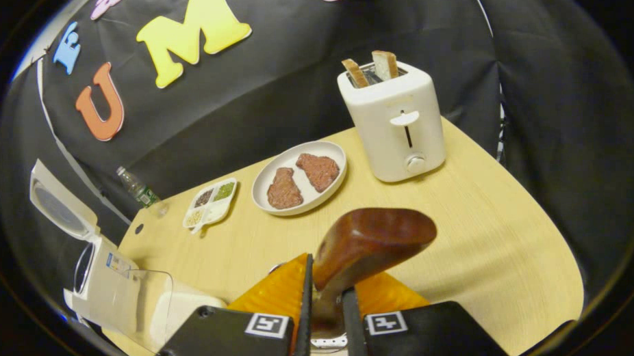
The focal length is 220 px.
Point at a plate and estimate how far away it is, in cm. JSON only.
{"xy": [333, 155], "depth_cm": 46.1}
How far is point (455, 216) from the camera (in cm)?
23.8
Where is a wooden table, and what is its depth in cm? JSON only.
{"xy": [498, 240], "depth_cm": 17.9}
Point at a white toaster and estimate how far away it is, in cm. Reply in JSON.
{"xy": [395, 117], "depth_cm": 26.1}
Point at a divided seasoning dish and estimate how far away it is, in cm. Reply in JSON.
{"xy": [212, 203], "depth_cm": 50.1}
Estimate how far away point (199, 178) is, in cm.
71.5
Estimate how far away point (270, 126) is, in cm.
64.5
